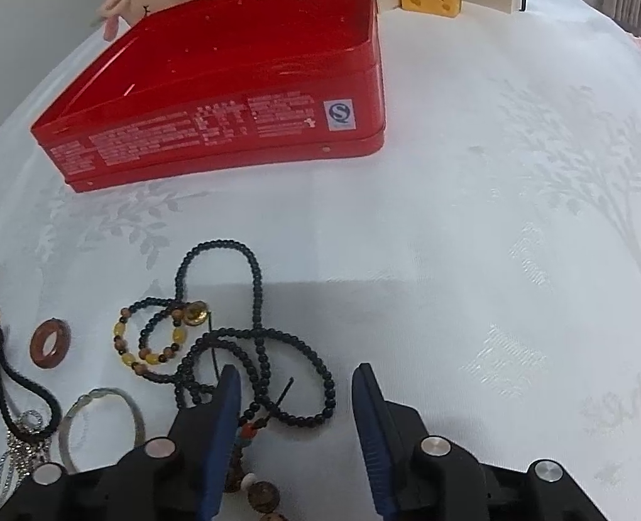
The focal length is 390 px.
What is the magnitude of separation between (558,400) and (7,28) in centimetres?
164.6

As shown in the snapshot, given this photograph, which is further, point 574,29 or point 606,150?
point 574,29

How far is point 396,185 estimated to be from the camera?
7.96 inches

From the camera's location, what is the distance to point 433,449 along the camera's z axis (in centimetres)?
7.5

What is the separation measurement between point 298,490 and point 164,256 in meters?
0.141

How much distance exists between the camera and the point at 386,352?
14.9 cm

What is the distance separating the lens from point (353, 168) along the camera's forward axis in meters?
0.216

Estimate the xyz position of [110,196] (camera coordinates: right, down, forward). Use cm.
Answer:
(-15.2, -4.8, 24.8)

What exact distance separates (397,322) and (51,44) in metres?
1.664

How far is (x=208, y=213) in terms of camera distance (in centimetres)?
21.5

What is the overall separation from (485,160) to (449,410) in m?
0.142

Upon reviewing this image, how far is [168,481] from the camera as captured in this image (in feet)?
0.218

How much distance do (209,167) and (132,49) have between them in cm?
22.9

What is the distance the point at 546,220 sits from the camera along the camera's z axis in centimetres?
17.2

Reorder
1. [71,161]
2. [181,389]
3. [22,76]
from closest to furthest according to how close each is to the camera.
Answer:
[181,389] → [71,161] → [22,76]

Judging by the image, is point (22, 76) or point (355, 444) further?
point (22, 76)

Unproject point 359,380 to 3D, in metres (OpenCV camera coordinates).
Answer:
(0.012, 0.035, 0.110)

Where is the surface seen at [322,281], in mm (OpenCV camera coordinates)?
(1, 10, 174)

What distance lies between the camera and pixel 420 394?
0.136m

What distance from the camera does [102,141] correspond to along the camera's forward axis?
22.0 cm

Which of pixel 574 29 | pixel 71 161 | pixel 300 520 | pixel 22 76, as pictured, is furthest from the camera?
pixel 22 76

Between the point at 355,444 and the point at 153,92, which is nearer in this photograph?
the point at 355,444

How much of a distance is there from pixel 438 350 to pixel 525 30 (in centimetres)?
37.3
